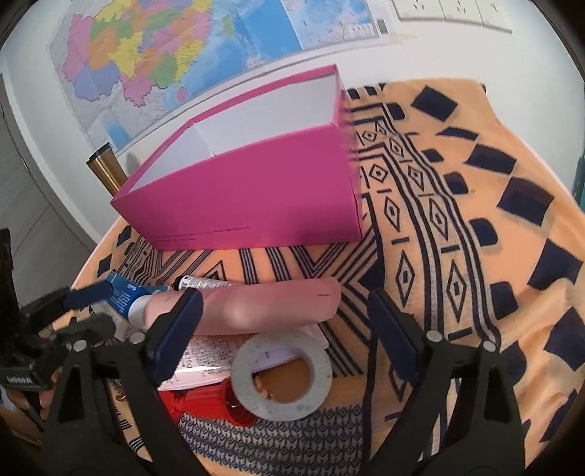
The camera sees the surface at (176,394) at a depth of 12.3cm.
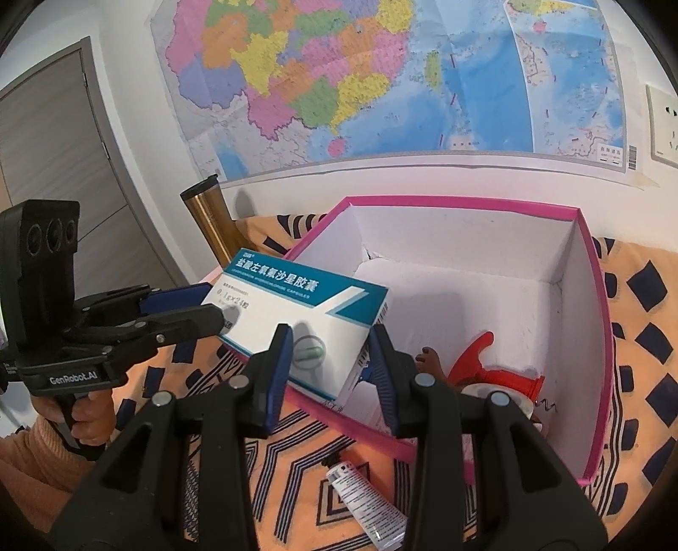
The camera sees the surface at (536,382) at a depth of 14.3cm.
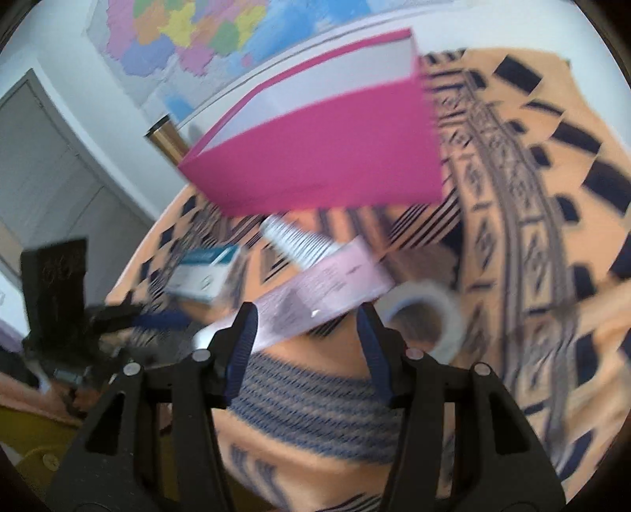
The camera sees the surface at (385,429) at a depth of 9.8cm.
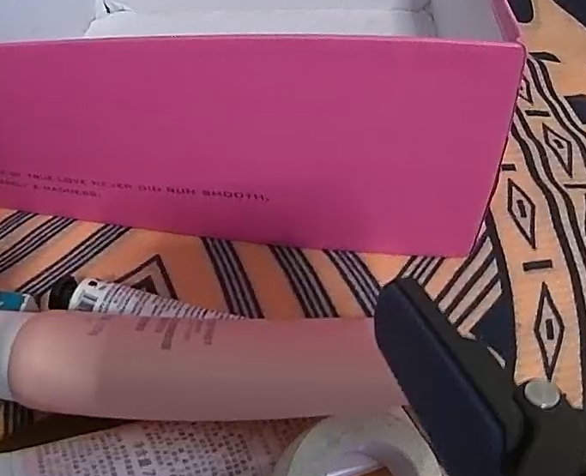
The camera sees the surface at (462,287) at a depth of 22.4cm.
